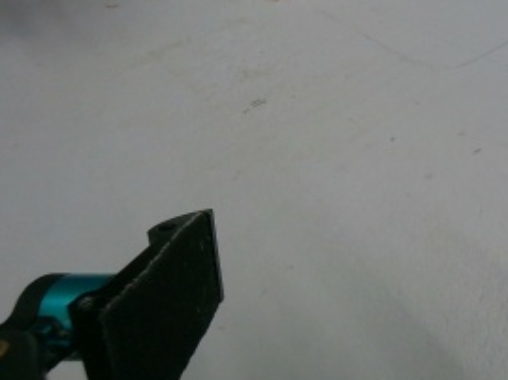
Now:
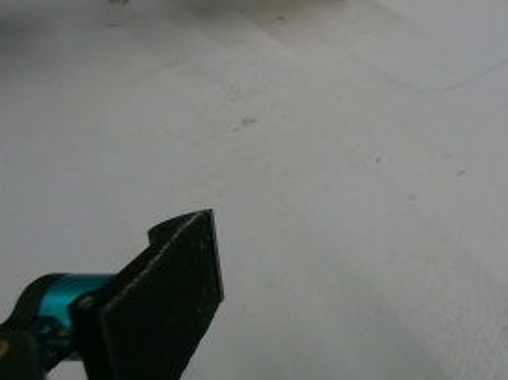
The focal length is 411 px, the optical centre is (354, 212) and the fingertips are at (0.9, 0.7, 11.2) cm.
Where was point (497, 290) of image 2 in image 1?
out of view
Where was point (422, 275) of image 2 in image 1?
[440, 257]
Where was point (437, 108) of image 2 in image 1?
[450, 85]
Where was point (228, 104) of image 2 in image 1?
[236, 85]
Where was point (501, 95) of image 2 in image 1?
out of view
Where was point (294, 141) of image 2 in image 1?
[306, 122]
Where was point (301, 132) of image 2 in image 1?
[313, 112]
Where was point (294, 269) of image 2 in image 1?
[310, 253]
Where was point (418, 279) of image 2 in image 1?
[436, 261]
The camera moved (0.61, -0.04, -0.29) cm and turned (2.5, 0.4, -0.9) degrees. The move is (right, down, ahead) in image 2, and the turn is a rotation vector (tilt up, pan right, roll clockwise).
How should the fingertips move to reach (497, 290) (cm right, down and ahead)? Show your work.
Same point in image 1: out of view, so can't triangulate
Estimated depth ≈ 16.7 cm
Right of the camera = (x − centre x) × depth ÷ focal length = (497 − 354) × 16.7 ÷ 411 = 5.8 cm
Down from the camera = (y − centre y) × depth ÷ focal length = (290 − 212) × 16.7 ÷ 411 = 3.2 cm
From the fingertips = (right, down, depth) − fingertips = (5.8, 3.2, 16.7) − (0.9, 0.7, 11.2) = (4.9, 2.5, 5.5) cm
Between the fingers? no
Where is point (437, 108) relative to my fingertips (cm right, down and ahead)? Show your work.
Same point in image 1: (450, 85)
Lens distortion: small
With the camera's turn undone = (450, 85) rotated by (-2.5, -0.4, 0.9) degrees = (448, 106)
Parallax in x = 448 − 437 = 11 px
Pixels from centre = 448 − 354 = 94 px
Depth = (focal length × move right − pixels from centre × move ahead) ÷ parallax = (411 × 0.61 − 94 × (-0.29)) ÷ 11 = (250.71 − (-27.26)) ÷ 11 = 277.97 ÷ 11 = 25.3 cm
Right of the camera = (x − centre x) × depth ÷ focal length = (437 − 354) × 25.3 ÷ 411 = 5.1 cm
Down from the camera = (y − centre y) × depth ÷ focal length = (108 − 212) × 25.3 ÷ 411 = -6.4 cm
From the fingertips = (right, down, depth) − fingertips = (5.1, -6.4, 25.3) − (0.9, 0.7, 11.2) = (4.2, -7.1, 14.1) cm
Between the fingers? no
